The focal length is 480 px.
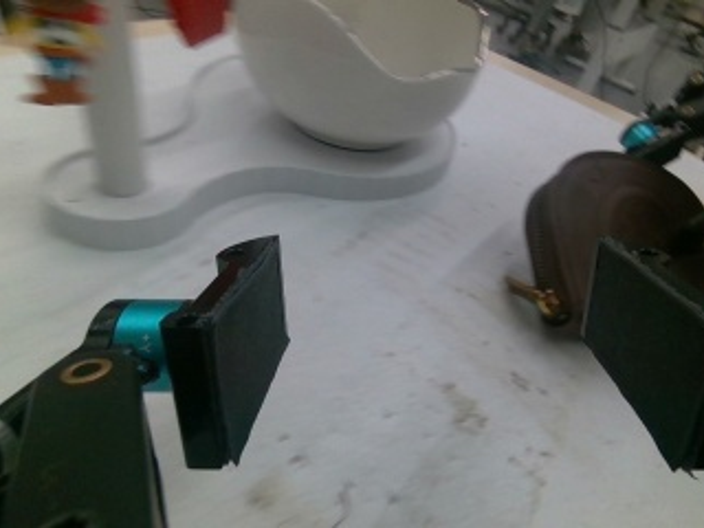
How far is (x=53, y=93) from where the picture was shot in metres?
0.147

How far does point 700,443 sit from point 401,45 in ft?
0.915

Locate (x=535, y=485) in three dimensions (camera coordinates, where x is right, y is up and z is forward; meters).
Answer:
(0.063, -0.075, 0.157)

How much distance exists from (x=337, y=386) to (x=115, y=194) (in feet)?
0.401

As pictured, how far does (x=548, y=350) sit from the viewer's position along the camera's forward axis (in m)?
0.205

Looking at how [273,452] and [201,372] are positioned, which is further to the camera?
[273,452]

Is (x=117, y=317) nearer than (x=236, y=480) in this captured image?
Yes

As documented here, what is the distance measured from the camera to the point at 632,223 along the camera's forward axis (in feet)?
0.688

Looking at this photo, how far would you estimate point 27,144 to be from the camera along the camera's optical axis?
0.798 feet

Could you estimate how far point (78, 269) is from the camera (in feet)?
0.626

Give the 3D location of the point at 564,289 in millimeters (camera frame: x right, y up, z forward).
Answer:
(90, -11, 195)

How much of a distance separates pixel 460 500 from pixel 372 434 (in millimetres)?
35

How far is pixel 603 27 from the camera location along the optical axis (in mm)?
2510

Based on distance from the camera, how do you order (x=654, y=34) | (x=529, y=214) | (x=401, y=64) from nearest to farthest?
(x=529, y=214) → (x=401, y=64) → (x=654, y=34)

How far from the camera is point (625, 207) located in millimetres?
212

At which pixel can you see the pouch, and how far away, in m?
(632, 221), 0.210 m

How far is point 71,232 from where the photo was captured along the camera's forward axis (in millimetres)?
199

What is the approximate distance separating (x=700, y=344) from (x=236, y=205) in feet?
0.674
